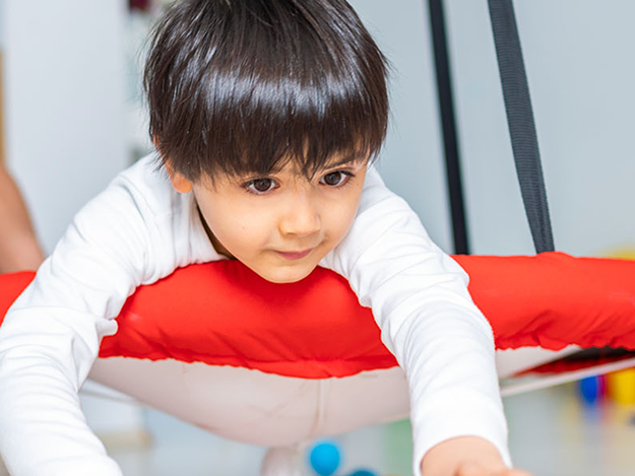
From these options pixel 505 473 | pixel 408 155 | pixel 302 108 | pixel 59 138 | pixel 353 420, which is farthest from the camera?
pixel 408 155

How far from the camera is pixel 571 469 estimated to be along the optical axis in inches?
52.0

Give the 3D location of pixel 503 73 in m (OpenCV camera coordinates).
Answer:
(0.14, -0.12, 0.75)

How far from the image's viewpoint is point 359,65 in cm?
63

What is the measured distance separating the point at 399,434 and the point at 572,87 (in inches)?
50.9

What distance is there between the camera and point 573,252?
2.66 meters

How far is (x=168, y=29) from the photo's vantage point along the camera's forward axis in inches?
26.2

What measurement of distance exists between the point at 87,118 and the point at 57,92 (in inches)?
2.9

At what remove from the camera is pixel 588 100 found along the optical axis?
2.68m

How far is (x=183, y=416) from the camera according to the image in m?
0.86

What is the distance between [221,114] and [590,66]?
87.5 inches

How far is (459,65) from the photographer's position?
2667 millimetres

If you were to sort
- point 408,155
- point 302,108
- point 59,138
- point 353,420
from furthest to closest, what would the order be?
point 408,155
point 59,138
point 353,420
point 302,108

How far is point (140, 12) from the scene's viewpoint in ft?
7.89

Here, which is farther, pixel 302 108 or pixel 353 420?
pixel 353 420

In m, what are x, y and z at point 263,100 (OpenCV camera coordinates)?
(-0.03, -0.08, 0.60)

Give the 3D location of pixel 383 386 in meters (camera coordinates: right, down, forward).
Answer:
(0.05, 0.12, 0.79)

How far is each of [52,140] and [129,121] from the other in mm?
175

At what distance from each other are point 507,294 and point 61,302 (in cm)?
29

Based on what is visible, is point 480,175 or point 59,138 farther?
point 480,175

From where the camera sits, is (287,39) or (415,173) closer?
(287,39)

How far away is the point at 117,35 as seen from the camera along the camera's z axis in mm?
1952

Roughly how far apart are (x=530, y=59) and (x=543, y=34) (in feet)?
0.24
